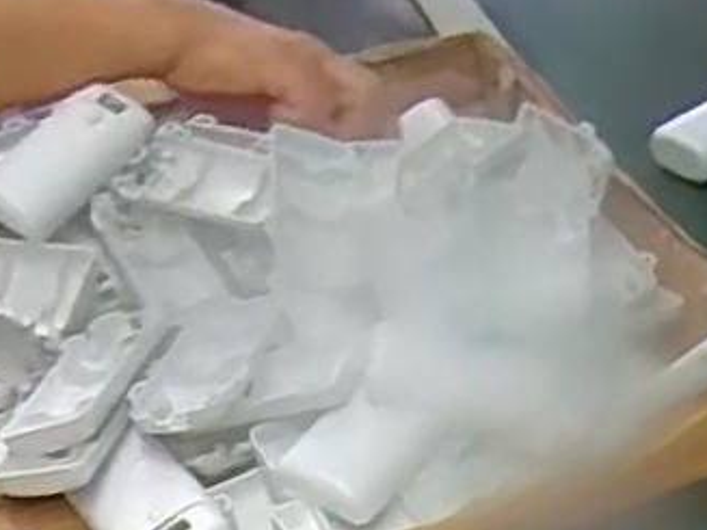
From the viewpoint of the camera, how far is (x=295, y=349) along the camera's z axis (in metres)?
0.532

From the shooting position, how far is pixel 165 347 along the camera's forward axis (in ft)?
1.797

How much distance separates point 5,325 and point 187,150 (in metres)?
0.132

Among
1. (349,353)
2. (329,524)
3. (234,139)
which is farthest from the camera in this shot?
(234,139)

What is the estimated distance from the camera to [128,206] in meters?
0.620

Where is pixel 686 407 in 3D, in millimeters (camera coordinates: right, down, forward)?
(125, 54, 461)

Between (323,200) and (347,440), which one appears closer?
(347,440)

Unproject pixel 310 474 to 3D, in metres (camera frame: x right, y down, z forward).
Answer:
(-0.017, 0.081, 0.475)

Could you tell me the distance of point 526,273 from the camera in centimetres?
55.3

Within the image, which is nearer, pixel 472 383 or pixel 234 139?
pixel 472 383

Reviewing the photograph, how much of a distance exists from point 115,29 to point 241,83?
71 millimetres

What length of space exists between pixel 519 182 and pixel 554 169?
0.77 inches

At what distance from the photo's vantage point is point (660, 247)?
58.1 centimetres

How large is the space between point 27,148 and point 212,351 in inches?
6.47

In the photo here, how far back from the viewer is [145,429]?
0.503 meters

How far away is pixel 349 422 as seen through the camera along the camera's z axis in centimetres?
48.9

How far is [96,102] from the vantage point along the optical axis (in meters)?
0.634

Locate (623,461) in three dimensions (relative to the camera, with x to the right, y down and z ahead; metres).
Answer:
(0.102, 0.074, 0.462)

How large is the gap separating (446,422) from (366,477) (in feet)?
0.130

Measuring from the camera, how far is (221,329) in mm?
563

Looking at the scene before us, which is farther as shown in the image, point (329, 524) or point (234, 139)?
point (234, 139)

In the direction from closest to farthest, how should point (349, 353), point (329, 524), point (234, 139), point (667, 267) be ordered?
point (329, 524)
point (349, 353)
point (667, 267)
point (234, 139)

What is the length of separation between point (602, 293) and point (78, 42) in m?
0.312
